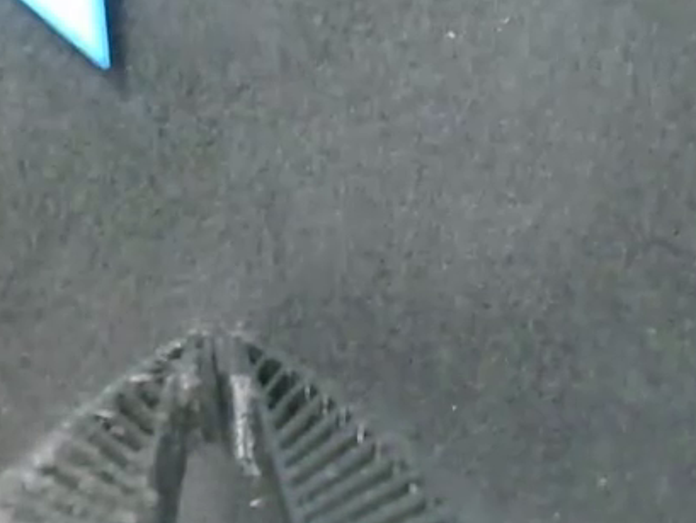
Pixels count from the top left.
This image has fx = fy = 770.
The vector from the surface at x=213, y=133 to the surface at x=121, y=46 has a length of 0.9 in.
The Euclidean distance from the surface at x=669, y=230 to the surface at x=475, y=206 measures 1.5 in.
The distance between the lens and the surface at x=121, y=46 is 5.4 in.
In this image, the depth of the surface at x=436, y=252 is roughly 5.8 in.
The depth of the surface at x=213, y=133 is 5.5 in.
